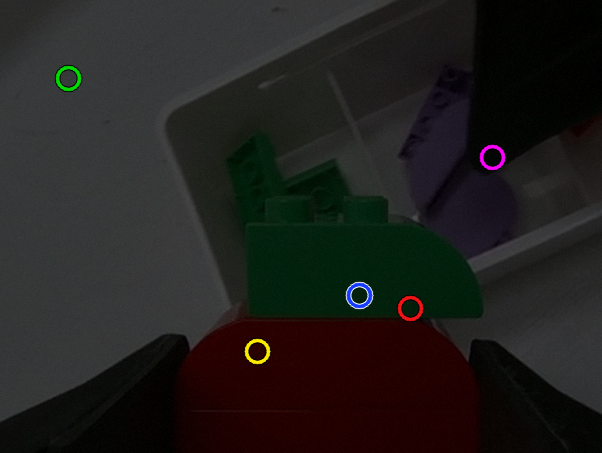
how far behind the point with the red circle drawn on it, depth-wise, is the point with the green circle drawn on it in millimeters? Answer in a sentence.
Relative to the camera, the point with the green circle drawn on it is deeper than the point with the red circle drawn on it by 347mm.
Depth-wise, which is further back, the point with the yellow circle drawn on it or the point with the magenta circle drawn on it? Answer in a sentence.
Of the point with the yellow circle drawn on it and the point with the magenta circle drawn on it, the more distant from the viewpoint is the point with the magenta circle drawn on it.
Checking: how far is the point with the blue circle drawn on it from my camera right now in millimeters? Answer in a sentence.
The camera sees the point with the blue circle drawn on it at a depth of 129mm.
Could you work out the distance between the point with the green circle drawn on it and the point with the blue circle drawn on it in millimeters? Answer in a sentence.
The distance of the point with the green circle drawn on it from the point with the blue circle drawn on it is about 405mm.
